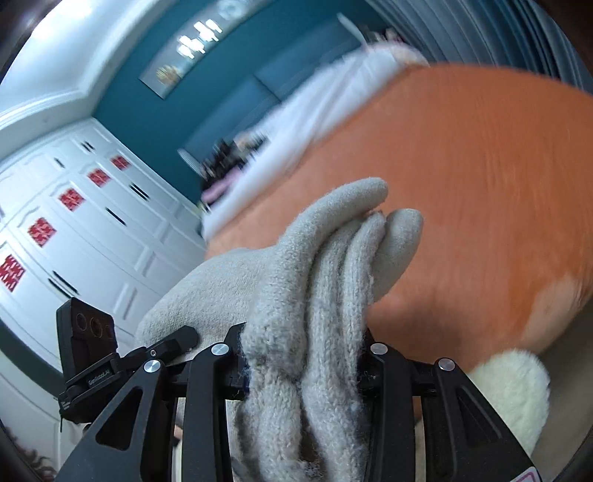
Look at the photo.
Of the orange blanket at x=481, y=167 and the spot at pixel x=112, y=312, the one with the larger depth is the spot at pixel x=112, y=312.
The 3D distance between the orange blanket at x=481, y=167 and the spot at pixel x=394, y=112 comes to 58 centimetres.
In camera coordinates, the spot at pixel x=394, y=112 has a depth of 78 centimetres.
